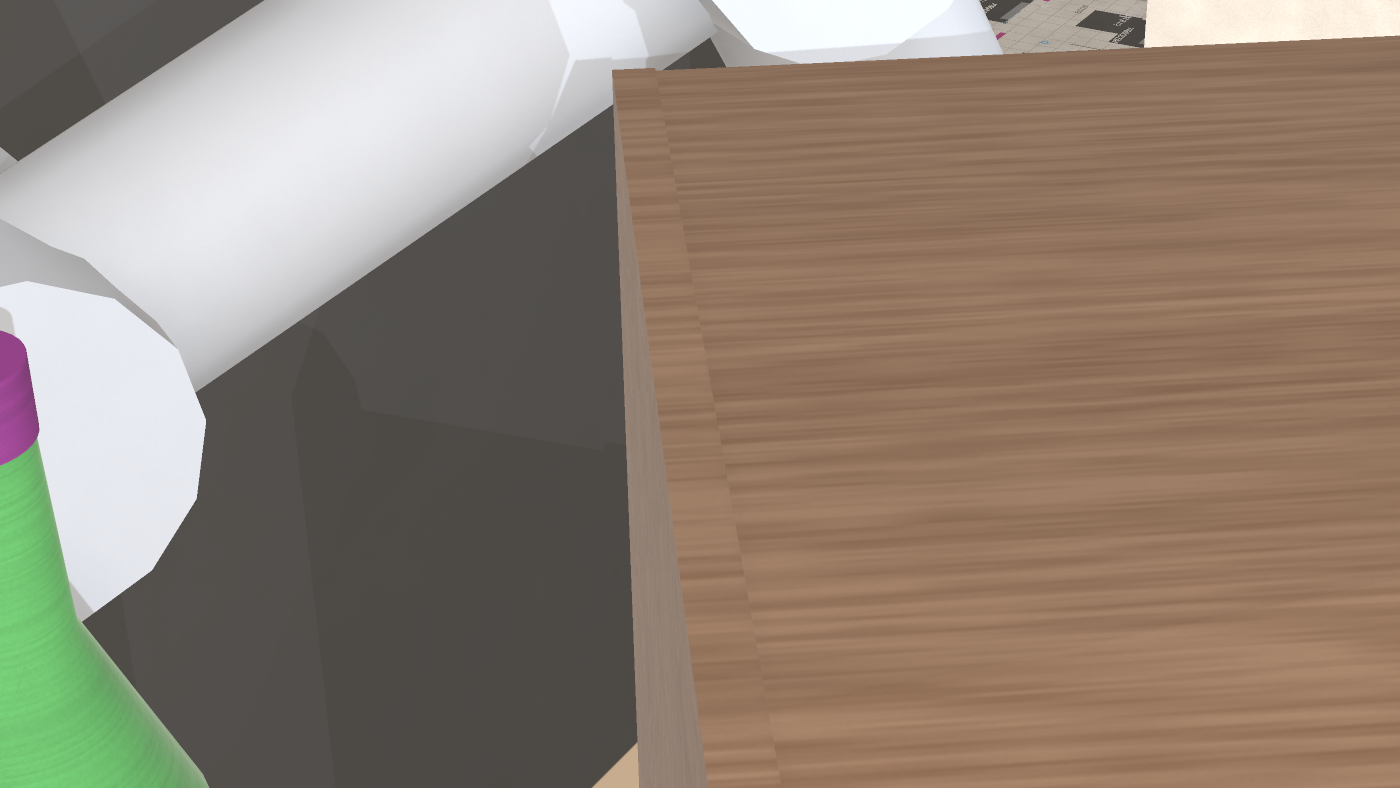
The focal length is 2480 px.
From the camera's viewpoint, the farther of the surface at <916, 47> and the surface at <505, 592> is the surface at <505, 592>.
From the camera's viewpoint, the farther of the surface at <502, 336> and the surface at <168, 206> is the surface at <502, 336>.
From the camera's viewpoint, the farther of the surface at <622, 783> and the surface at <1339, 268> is the surface at <622, 783>.
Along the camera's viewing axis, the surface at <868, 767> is 34 cm out.
